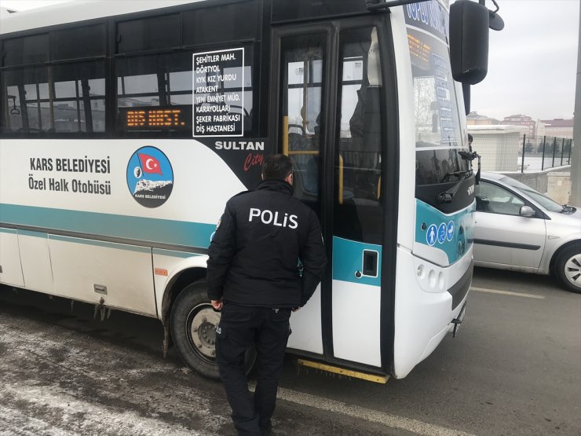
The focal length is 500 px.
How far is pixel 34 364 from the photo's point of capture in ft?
14.4

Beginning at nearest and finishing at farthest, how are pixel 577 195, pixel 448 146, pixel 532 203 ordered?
pixel 448 146, pixel 532 203, pixel 577 195

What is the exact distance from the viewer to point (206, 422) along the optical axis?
3523 mm

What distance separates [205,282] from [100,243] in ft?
3.90

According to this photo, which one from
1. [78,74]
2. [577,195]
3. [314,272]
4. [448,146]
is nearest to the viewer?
[314,272]

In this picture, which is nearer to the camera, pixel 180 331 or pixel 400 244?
pixel 400 244

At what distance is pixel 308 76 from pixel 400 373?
2.12m

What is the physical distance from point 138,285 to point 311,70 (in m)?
2.35

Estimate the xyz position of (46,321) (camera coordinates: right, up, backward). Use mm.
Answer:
(-2692, -1144, -5547)

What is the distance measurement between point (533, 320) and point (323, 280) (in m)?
3.62

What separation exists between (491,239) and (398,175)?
4840mm

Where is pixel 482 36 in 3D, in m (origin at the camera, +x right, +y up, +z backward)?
(1.13, 1.07, -2.96)

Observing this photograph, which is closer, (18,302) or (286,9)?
(286,9)

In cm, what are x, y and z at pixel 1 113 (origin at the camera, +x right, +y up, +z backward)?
(-295, 107, -513)

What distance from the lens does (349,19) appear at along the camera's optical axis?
327 centimetres

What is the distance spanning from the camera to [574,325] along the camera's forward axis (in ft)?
18.8

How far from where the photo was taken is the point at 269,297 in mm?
3053

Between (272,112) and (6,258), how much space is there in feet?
11.3

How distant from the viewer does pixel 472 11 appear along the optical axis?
9.62ft

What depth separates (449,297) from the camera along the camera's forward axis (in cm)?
364

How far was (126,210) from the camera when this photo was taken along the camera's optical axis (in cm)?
432

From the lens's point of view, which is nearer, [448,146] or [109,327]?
[448,146]

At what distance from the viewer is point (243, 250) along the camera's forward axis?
305 cm
